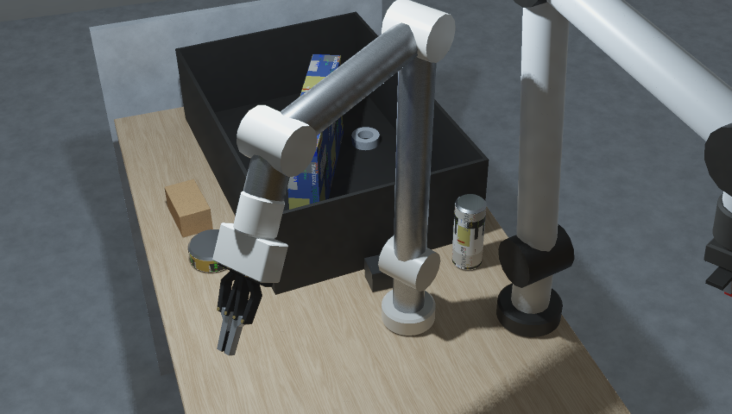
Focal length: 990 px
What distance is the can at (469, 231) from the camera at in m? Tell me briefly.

Close to 1.68 meters.

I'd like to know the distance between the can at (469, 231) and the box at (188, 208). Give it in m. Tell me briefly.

Around 0.51 meters, point to point.

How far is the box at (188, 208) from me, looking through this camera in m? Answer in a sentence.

It's 1.81 meters away.

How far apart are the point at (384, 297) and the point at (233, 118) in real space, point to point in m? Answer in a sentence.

That's roughly 0.67 meters.

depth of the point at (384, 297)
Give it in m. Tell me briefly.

Somewhere near 1.64 meters.

